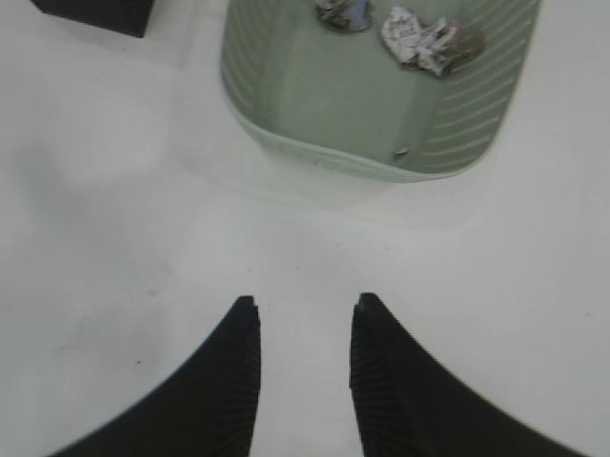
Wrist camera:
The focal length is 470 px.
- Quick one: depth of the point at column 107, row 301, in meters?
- Roughly 0.31m
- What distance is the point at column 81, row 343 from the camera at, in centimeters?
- Roughly 30cm
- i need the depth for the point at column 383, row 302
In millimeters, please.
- Roughly 318mm
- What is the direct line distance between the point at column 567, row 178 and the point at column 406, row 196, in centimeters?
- Roughly 12cm
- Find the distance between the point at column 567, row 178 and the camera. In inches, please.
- Roughly 13in
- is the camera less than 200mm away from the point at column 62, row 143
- No
